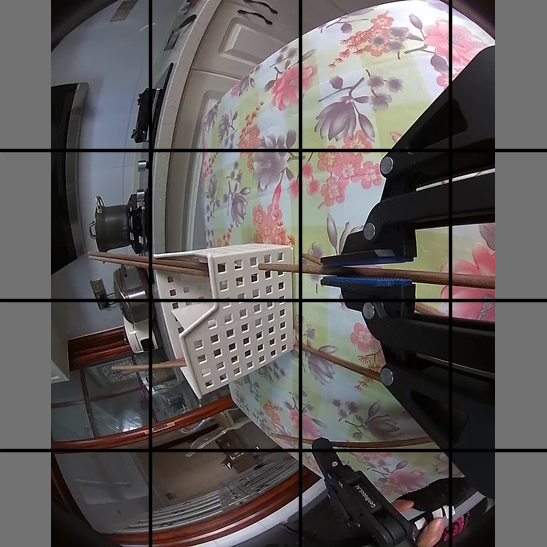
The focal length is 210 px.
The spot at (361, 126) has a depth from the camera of 15.0 cm.
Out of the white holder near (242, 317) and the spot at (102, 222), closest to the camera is the white holder near (242, 317).
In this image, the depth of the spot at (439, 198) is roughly 4.3 cm.
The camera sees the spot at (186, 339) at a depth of 17.3 cm.
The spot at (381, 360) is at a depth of 18.2 cm.
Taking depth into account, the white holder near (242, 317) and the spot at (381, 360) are 15.1 cm apart.
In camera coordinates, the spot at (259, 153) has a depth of 26.6 cm.
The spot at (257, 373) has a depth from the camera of 39.6 cm.
